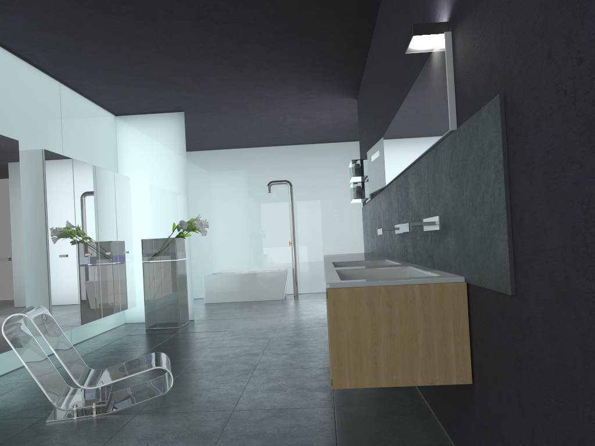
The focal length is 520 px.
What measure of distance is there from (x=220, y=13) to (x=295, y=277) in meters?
7.61

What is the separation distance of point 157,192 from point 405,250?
596 centimetres

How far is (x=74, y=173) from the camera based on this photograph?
684 cm

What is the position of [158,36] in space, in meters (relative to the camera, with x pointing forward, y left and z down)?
(5.99, 1.61, -2.30)

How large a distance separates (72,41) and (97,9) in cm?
97

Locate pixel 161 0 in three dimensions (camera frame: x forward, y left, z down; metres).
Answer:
(5.14, 1.35, -2.33)

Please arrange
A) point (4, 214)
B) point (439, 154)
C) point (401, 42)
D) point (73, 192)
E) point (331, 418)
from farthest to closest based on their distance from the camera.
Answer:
point (73, 192)
point (4, 214)
point (401, 42)
point (331, 418)
point (439, 154)

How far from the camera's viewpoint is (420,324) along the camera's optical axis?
2.69 m

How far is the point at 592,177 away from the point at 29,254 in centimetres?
617

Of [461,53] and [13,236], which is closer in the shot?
[461,53]

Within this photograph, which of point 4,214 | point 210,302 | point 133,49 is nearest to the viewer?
point 4,214

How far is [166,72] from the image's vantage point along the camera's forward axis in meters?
7.22

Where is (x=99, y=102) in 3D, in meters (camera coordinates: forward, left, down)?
(8.51, 3.28, -2.18)

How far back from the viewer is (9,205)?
5.36m

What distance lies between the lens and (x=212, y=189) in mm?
13143

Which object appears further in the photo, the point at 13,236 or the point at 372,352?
the point at 13,236

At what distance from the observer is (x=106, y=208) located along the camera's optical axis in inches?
306

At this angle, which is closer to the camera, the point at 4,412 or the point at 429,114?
the point at 429,114

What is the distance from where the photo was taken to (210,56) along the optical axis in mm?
6717

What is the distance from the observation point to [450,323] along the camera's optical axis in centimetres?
269

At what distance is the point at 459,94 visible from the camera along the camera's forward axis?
2664 mm

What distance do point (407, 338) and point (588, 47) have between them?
1683mm

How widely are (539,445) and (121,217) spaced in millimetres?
7554
